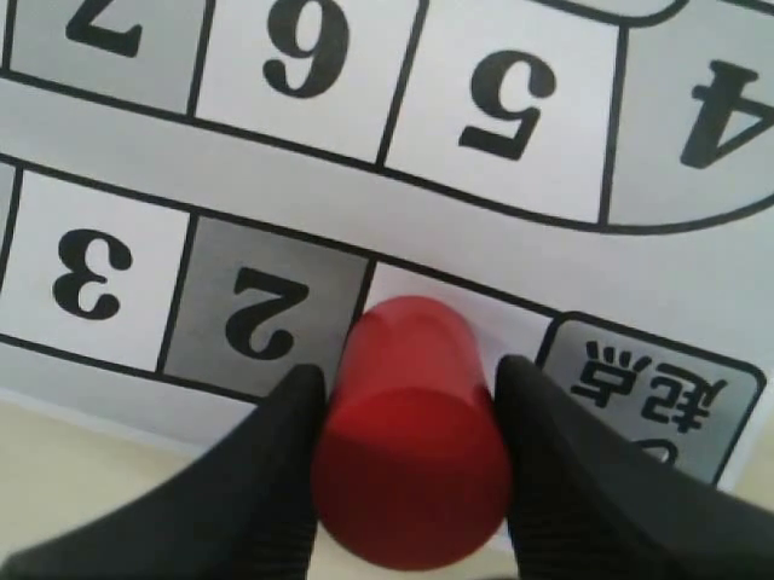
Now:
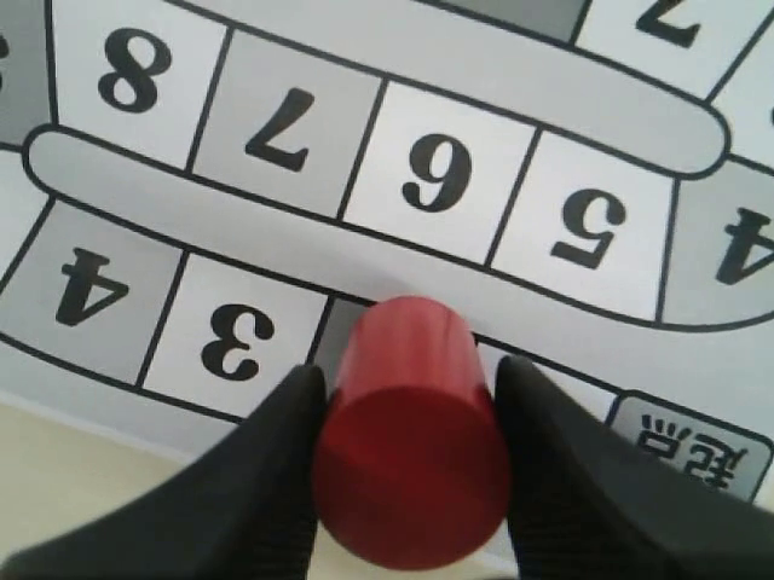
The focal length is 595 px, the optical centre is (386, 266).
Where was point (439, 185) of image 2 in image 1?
[310, 61]
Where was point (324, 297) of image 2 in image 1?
[186, 216]
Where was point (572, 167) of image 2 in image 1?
[481, 23]
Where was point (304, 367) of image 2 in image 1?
on the gripper
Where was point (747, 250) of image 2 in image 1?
[725, 119]
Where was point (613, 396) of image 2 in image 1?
[548, 320]
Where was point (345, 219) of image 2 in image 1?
[197, 114]
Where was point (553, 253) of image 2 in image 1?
[462, 141]
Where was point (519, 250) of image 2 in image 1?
[419, 142]
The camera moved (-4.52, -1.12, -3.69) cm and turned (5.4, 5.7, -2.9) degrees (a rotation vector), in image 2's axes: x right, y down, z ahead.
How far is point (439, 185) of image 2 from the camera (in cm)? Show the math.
Same point in image 1: (310, 61)
Lens distortion: small
Without the rotation = (310, 61) rotated by (-5.4, -5.7, 2.9) degrees = (261, 114)
Parallax in x = 261 - 439 = -178 px
Pixels from centre = 261 - 386 = -125 px
Depth = (focal length · move right - pixels from centre · move ahead) / parallax = (595 · (-4.52) - (-125) · (-3.69)) / (-178) = (-2689.4 - 461.25) / (-178) = -3150.65 / (-178) = 17.7 cm
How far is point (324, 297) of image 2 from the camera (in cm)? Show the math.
Same point in image 1: (186, 216)
Lens distortion: small
Without the rotation = (186, 216) rotated by (-5.4, -5.7, 2.9) degrees = (120, 259)
Parallax in x = 120 - 324 = -204 px
Pixels from centre = 120 - 386 = -266 px
Depth = (focal length · move right - pixels from centre · move ahead) / parallax = (595 · (-4.52) - (-266) · (-3.69)) / (-204) = (-2689.4 - 981.54) / (-204) = -3670.94 / (-204) = 18.0 cm
